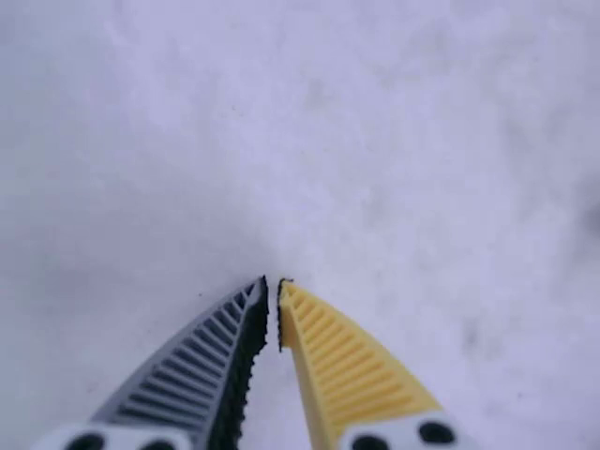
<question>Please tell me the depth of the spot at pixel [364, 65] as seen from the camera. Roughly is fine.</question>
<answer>About 11 cm.</answer>
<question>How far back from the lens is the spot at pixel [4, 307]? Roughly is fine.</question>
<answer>Around 14 cm.</answer>
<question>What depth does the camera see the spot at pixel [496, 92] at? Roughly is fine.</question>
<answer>Approximately 11 cm.</answer>
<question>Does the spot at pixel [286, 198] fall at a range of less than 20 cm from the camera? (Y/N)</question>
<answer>Y</answer>
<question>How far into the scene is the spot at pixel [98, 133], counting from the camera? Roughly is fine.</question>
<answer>I'd say 12 cm.</answer>
